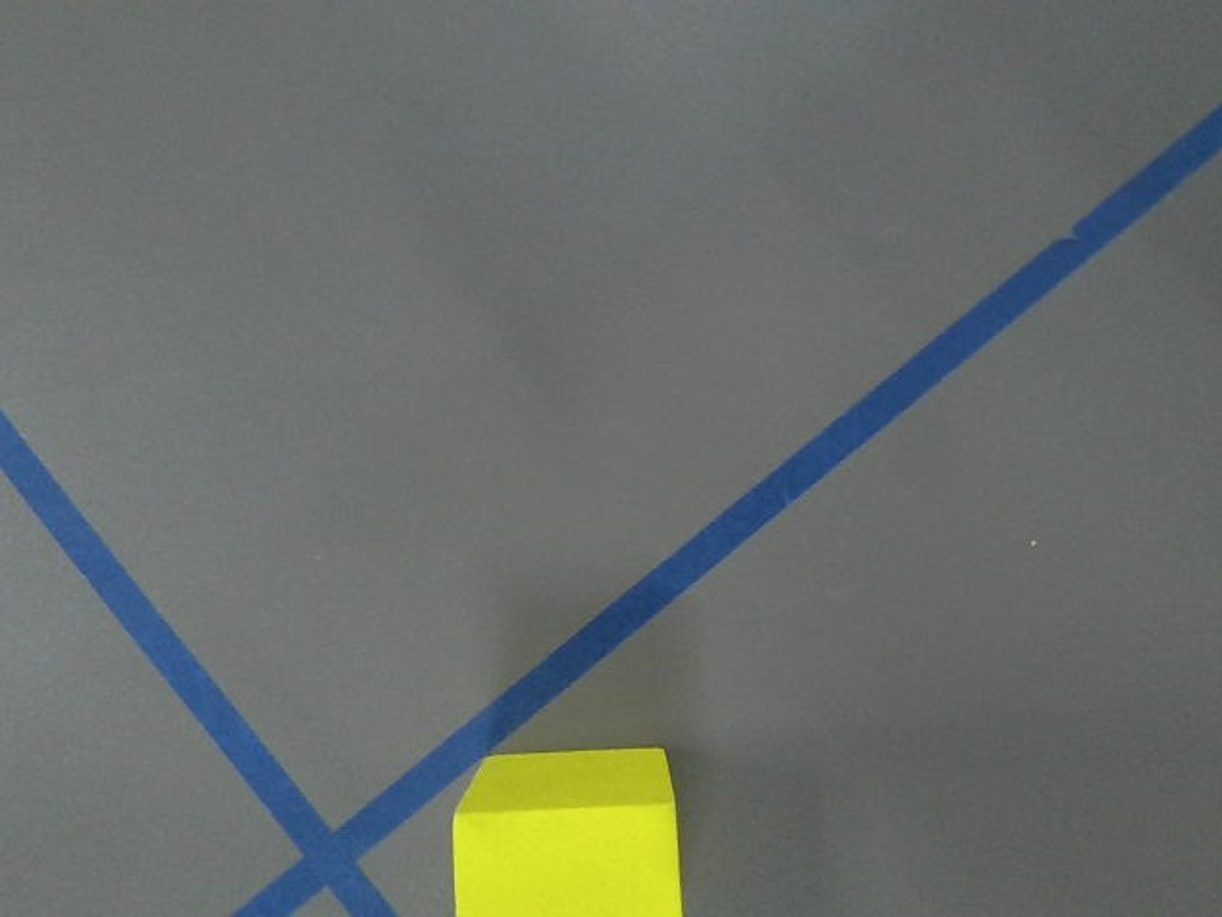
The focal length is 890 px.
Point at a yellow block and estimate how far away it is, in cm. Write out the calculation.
Position in the image: (569, 831)
Opposite edges: (451, 838), (678, 831)
Size in the image = sqrt((678 - 451)^2 + (838 - 831)^2) = 227 px
Actual size: about 5.1 cm
Distance from the camera = focal length * actual size / size in the image = 890 * 5.1 / 227 = 20.0 cm
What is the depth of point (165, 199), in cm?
25.4
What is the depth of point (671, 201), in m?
0.25
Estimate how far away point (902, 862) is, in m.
0.24
